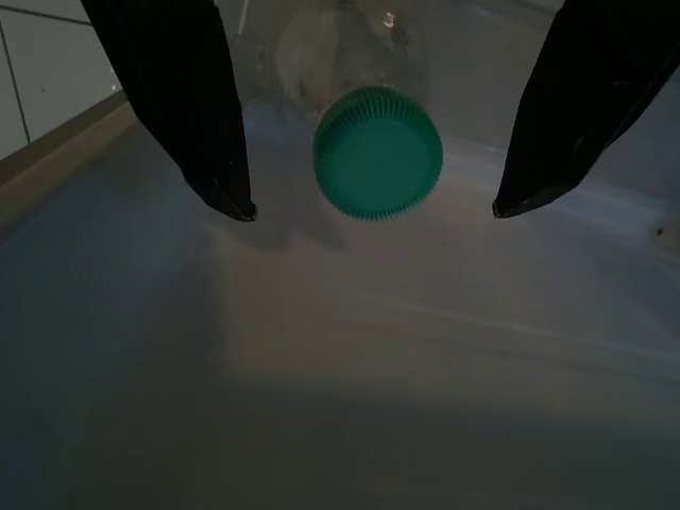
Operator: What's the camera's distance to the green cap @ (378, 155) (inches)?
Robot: about 3.6 in
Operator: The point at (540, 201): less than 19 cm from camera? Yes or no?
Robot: yes
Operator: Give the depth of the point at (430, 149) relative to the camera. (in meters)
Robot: about 0.088 m
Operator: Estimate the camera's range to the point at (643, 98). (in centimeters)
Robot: about 6.9 cm
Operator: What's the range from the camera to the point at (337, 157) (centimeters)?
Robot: about 8.9 cm
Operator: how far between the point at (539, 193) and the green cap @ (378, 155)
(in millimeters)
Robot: about 36 mm
